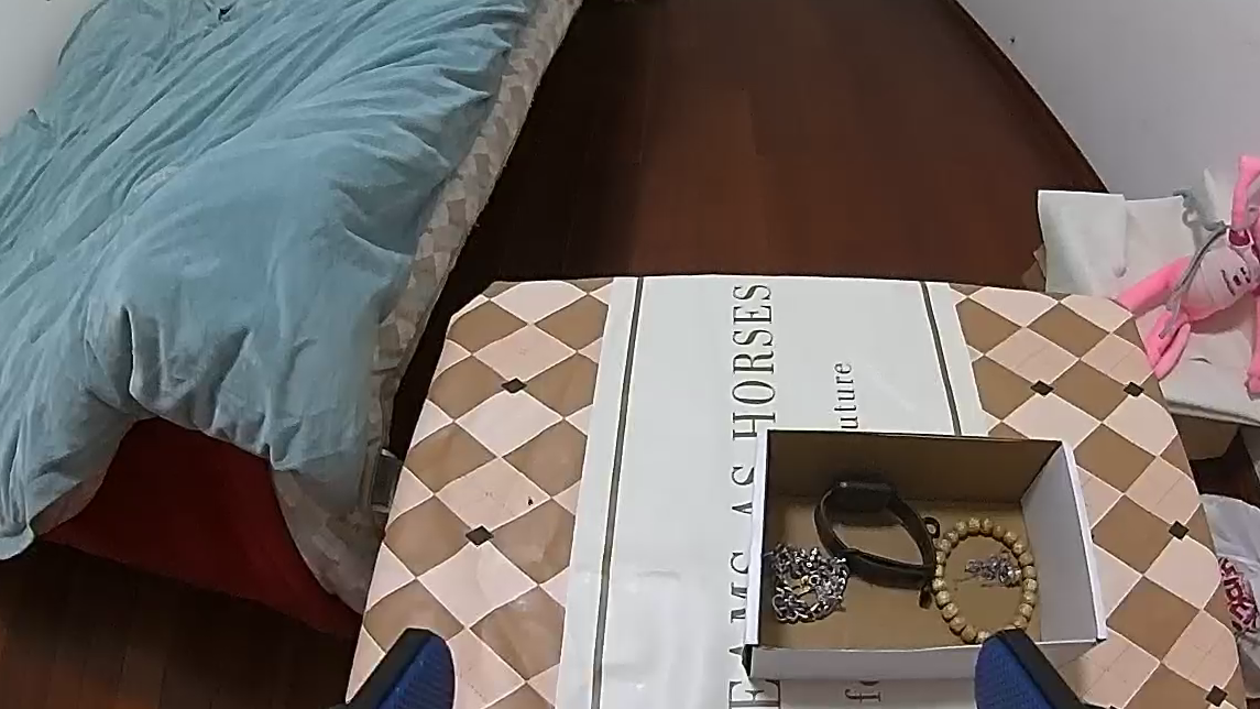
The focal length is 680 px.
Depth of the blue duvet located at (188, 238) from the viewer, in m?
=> Approx. 0.359 m.
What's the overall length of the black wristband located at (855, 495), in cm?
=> Approx. 8.0 cm.
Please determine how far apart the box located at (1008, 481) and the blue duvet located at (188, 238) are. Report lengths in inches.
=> Approx. 22.7 in.
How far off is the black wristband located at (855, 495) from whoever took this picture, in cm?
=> Approx. 38.4 cm.
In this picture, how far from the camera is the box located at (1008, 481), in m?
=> Approx. 0.381 m.
